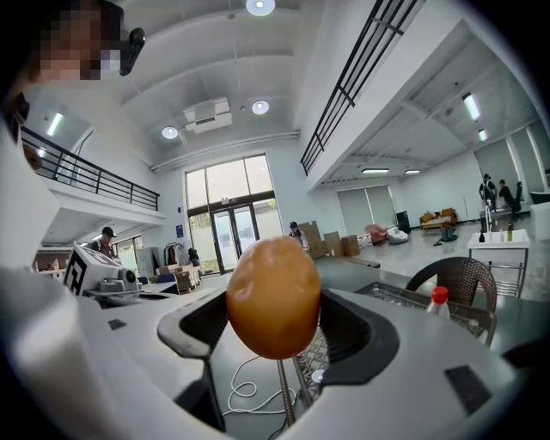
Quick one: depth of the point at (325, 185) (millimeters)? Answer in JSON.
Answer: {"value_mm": 4627}
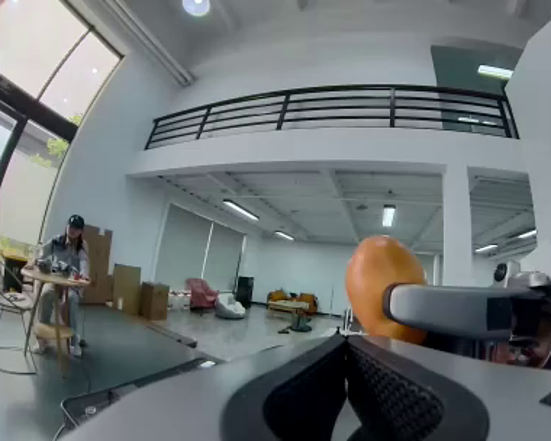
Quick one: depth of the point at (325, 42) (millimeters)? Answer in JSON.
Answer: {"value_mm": 3134}
